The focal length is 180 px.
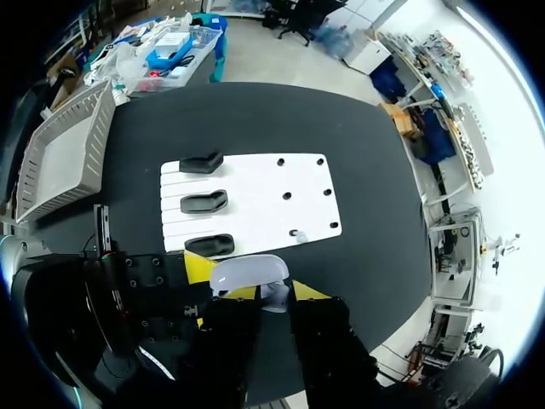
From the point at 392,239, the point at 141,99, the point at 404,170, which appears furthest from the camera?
the point at 404,170

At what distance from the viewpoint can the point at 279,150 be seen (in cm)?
31.5

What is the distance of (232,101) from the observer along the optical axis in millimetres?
304

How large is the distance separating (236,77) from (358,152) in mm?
1446

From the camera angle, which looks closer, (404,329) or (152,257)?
(152,257)

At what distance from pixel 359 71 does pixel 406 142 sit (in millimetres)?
1280

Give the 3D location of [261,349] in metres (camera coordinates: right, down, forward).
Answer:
(-0.025, 0.238, 0.249)

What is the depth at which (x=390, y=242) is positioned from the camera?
0.37 meters

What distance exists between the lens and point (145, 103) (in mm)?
248

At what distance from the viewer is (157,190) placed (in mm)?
241

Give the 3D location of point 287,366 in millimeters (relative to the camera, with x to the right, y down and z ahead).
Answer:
(21, 296, 254)

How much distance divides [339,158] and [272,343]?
1.279 ft

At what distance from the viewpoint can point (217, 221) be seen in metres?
0.26

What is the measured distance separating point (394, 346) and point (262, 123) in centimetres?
239.6

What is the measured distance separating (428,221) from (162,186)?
264.3 cm

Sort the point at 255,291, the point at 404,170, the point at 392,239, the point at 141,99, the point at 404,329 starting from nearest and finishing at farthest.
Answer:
the point at 255,291
the point at 141,99
the point at 392,239
the point at 404,170
the point at 404,329

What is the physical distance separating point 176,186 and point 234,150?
0.376 feet

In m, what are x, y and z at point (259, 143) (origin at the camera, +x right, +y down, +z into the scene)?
(-0.031, -0.127, 0.306)

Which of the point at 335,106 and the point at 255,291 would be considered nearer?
the point at 255,291

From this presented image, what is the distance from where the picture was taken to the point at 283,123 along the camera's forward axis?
329mm

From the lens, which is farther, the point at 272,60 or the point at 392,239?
the point at 272,60

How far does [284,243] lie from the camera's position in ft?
0.93

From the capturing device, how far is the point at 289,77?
1.39m
